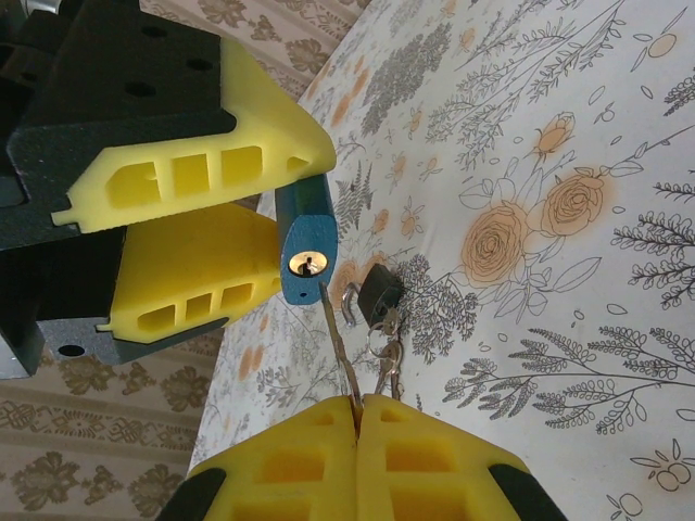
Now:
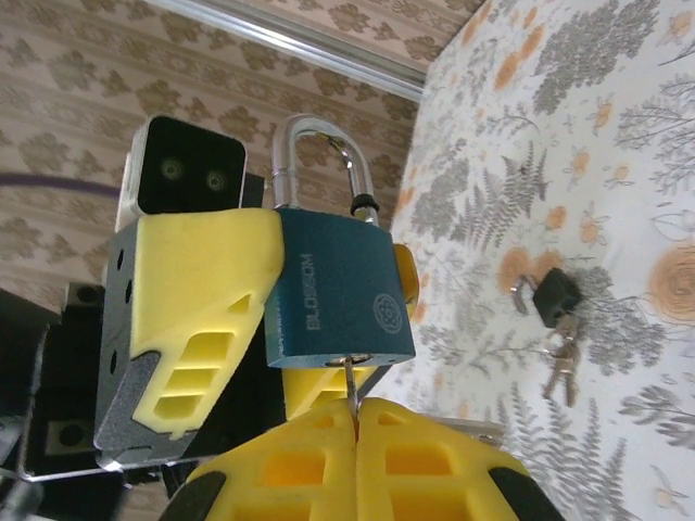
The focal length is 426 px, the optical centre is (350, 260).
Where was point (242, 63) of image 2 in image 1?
hidden
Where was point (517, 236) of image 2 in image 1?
[347, 249]
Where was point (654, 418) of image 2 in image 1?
[474, 394]
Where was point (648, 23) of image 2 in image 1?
[444, 43]
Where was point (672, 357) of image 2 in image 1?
[485, 322]
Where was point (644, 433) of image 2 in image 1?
[467, 415]
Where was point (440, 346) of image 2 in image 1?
[275, 389]
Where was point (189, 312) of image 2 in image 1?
moved
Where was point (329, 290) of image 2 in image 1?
moved
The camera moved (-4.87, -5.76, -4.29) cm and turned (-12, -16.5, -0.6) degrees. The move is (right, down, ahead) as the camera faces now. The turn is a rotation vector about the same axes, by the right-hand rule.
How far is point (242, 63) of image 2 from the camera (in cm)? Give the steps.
Same point in image 1: hidden, so can't triangulate
Estimated depth: about 74.9 cm
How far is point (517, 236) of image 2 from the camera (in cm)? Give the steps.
Same point in image 1: (347, 249)
Lens distortion: small
With the camera's turn undone = (347, 249) rotated by (12, 16.5, 0.6) degrees = (476, 156)
Parallax in y = 156 - 236 = -80 px
Pixels from centre = 156 - 260 = -104 px
Depth = (focal length * move down - pixels from centre * move ahead) / parallax = (426 * (-5.76) - (-104) * (-4.29)) / (-80) = (-2453.76 - 446.16) / (-80) = -2899.92 / (-80) = 36.2 cm
